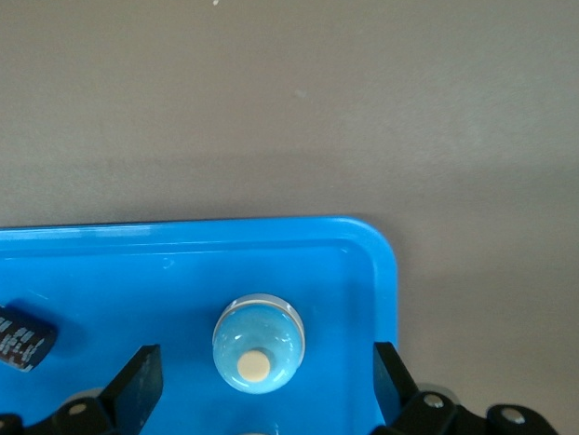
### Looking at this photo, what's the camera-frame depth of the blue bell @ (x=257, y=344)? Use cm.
I'd estimate 22 centimeters.

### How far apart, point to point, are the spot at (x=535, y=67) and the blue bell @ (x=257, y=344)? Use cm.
Straight line: 26 centimeters.

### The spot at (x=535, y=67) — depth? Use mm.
Maybe 239 millimeters.

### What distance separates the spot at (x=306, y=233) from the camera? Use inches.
The spot at (x=306, y=233) sits about 9 inches away.

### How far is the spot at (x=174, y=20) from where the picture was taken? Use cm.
Around 24 centimeters.

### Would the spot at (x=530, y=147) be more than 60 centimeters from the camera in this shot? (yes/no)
No.

